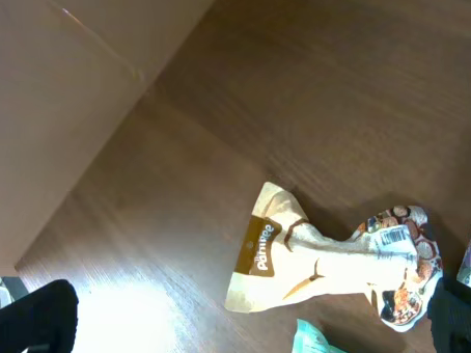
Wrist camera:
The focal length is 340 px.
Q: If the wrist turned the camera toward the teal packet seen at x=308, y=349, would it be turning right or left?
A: right
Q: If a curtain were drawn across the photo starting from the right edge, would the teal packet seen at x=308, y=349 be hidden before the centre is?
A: yes
